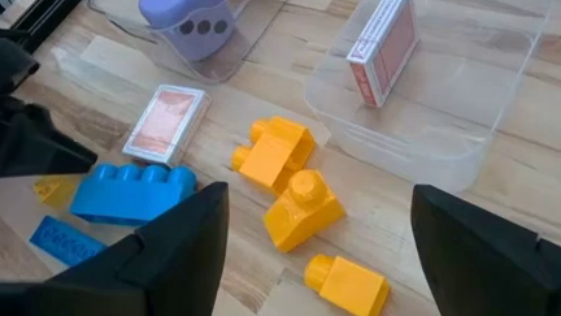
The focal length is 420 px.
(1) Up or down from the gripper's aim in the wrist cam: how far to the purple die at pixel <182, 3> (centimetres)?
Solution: 2.2 up
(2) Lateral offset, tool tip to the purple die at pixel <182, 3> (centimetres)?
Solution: 11.8 to the left
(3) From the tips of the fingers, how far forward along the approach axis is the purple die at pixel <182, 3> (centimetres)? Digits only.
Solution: 37.1
